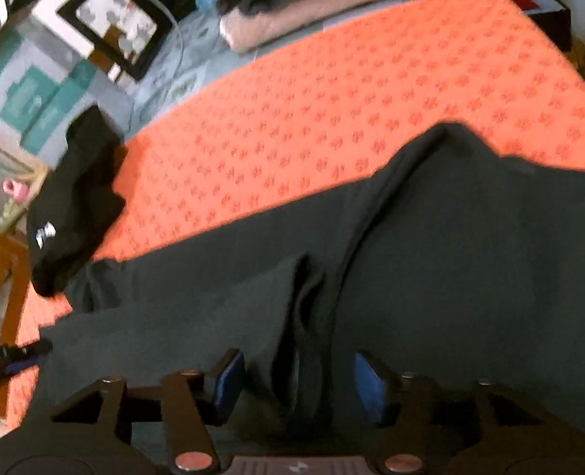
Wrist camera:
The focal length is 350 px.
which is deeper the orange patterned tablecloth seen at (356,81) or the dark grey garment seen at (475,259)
The orange patterned tablecloth.
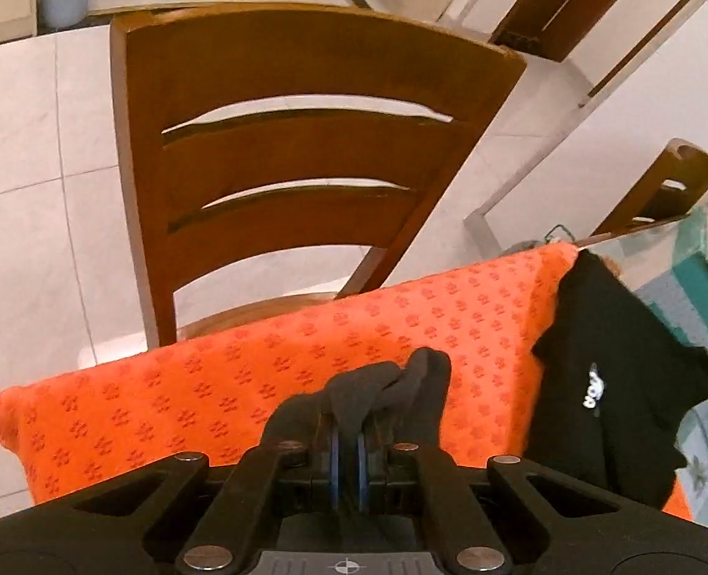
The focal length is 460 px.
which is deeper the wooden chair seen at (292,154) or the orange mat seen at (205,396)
The wooden chair.
